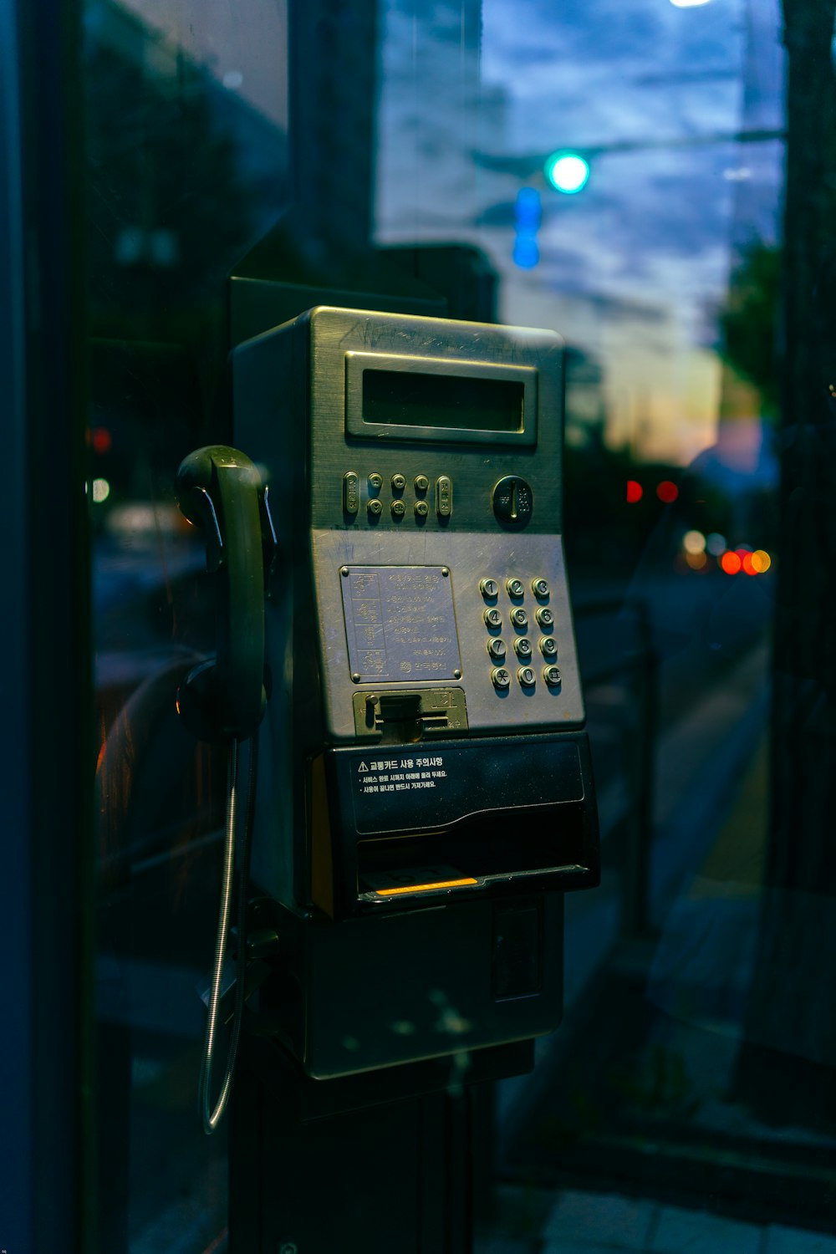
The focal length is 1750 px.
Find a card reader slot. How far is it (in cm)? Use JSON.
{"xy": [472, 855], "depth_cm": 127.2}
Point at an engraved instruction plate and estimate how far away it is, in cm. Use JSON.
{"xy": [400, 624], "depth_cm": 120.3}
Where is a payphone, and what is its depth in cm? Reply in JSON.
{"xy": [414, 684], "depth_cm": 119.8}
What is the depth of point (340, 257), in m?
1.53
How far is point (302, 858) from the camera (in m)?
1.22
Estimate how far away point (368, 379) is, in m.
1.22
